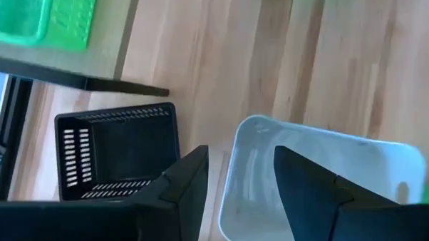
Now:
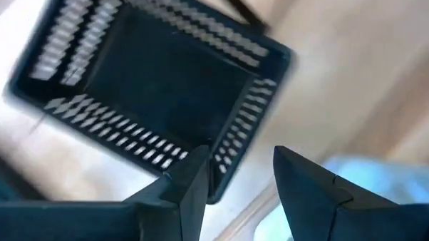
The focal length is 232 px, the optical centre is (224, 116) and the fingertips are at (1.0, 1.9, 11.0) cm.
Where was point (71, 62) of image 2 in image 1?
[82, 168]
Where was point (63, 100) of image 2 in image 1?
[88, 192]
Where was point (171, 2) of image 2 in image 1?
[109, 114]
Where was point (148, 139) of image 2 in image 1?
[140, 185]
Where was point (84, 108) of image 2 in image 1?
[100, 188]
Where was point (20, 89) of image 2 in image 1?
[66, 199]
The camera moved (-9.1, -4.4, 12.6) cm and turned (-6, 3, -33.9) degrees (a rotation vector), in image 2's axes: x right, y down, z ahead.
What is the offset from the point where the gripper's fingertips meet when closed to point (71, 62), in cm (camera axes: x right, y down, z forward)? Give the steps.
Same point in image 1: (82, 168)
Lens distortion: small, but there's too little parallax to triangulate reliably
Depth ≈ 17.8 cm
Right of the camera ≈ -11.9 cm
Down from the camera ≈ -4.2 cm
From the fingertips = (right, down, depth) − fingertips = (-11.9, -4.2, 17.8) − (1.0, 1.9, 11.0) = (-12.9, -6.1, 6.8) cm
Between the fingers? no
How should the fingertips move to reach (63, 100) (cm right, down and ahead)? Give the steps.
Same point in image 1: (88, 192)
Lens distortion: small, but there's too little parallax to triangulate reliably
Depth ≈ 17.2 cm
Right of the camera ≈ -12.2 cm
Down from the camera ≈ -1.2 cm
From the fingertips = (right, down, depth) − fingertips = (-12.2, -1.2, 17.2) − (1.0, 1.9, 11.0) = (-13.2, -3.1, 6.2) cm
Between the fingers? no
